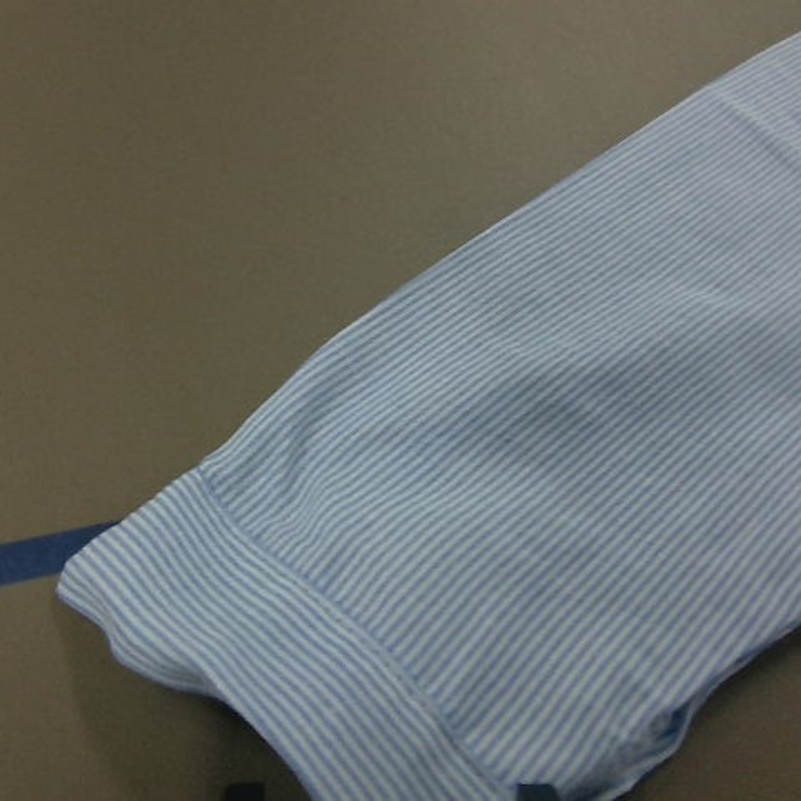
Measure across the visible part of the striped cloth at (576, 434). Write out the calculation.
Real span ≈ 13.3 cm
Opposite edges: (435, 265), (758, 652)
Span in the image = √((758 − 435)² + (652 − 265)²) = 504 px
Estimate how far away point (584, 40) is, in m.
0.303
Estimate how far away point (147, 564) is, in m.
0.173
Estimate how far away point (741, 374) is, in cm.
22.8
